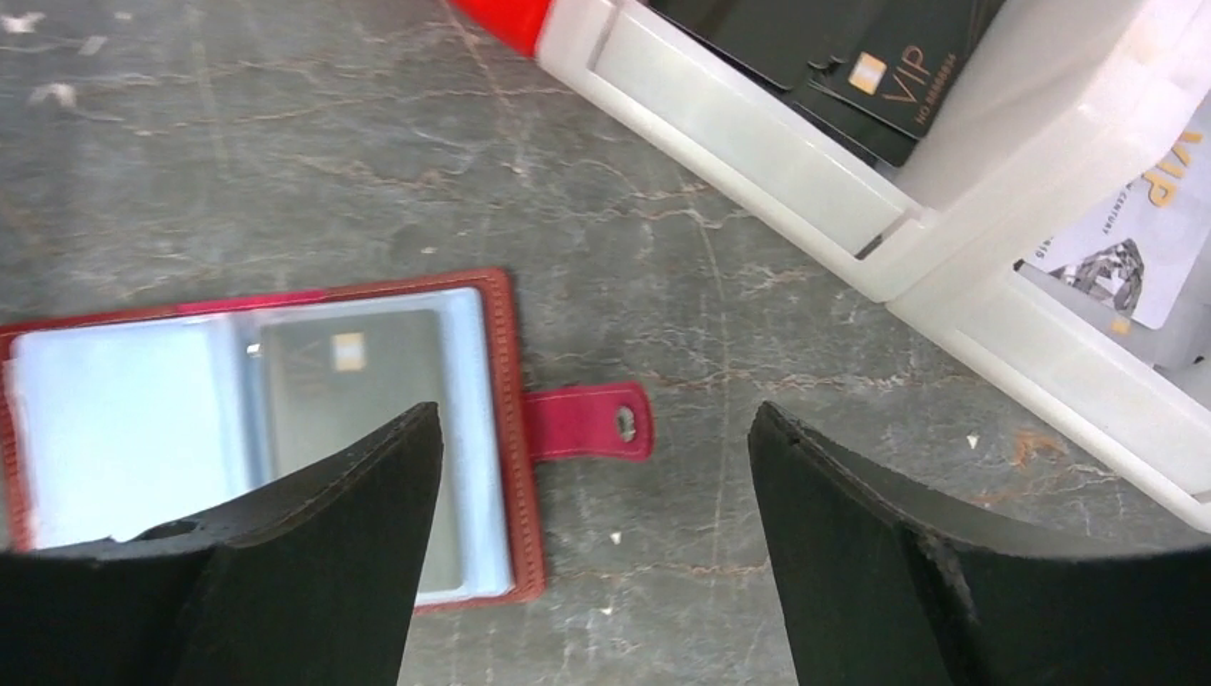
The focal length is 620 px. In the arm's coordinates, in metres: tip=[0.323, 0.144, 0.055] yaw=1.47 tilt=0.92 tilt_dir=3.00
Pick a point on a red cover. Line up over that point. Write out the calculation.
Red cover: pixel (581, 420)
Spot straight below the gripper: (589, 401)
Gap right in the image ≈ -0.002 m
Gap up in the image ≈ -0.006 m
Image right, in the arm's axes = (cos(yaw), sin(yaw)) = (cos(1.47), sin(1.47)) = (0.101, 0.995)
Image up, in the arm's axes = (-sin(yaw), cos(yaw)) = (-0.995, 0.101)
Move = gap right × image right + gap up × image up = -0.002 × (0.101, 0.995) + (-0.006) × (-0.995, 0.101) = (0.006, -0.003) m
Goal = tip + move = (0.323, 0.144) + (0.006, -0.003) = (0.329, 0.141) m
Length of the move = √(0.006² + (-0.003)²) = 0.007 m
Lined up to begin with (within 0.02 m)? 0.007 < 0.02, so yes
